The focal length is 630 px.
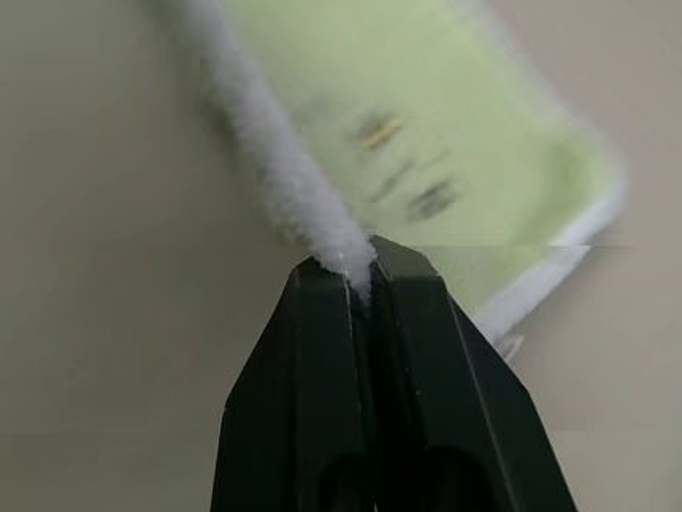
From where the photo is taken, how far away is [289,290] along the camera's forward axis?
8.0 cm

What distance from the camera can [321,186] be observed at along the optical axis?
0.325ft

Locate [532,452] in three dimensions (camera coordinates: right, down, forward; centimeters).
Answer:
(1.9, 1.9, 6.4)

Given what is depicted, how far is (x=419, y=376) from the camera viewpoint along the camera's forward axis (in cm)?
6.5

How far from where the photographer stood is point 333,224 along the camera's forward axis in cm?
8.9

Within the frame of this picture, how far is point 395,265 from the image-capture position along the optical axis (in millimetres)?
81

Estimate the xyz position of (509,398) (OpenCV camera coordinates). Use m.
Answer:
(0.018, 0.015, 0.069)

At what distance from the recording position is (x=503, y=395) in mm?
69

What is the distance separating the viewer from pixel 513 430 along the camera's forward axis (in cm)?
6.5

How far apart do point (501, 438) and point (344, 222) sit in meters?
0.04

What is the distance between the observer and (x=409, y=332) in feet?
0.23

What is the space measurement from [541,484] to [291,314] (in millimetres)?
32

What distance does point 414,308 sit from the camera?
7.3cm

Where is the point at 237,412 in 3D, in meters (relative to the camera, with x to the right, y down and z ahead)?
(-0.011, 0.016, 0.066)
